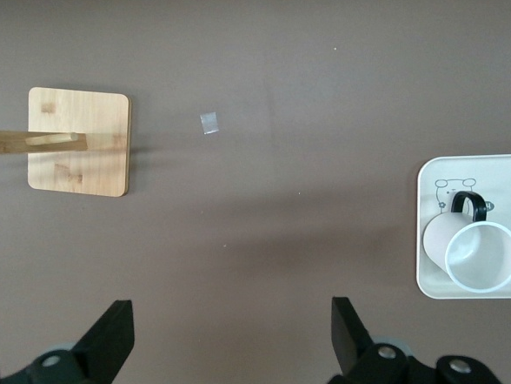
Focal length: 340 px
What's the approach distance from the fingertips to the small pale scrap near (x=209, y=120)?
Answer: Approx. 14.4 inches.
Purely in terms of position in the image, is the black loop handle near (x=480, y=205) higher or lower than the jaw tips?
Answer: The black loop handle near (x=480, y=205) is higher in the image.
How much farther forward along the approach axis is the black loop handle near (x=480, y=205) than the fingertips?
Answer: Still 10.8 inches.
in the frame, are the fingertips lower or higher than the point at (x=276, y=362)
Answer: The fingertips are higher in the frame.
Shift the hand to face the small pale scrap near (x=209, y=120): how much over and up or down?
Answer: You'd go 2.4 inches to the left and 4.7 inches up.
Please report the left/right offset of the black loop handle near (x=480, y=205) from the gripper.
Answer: 12.0 inches to the right, roughly.
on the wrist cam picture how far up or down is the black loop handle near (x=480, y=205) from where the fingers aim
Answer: About 0.1 inches up.
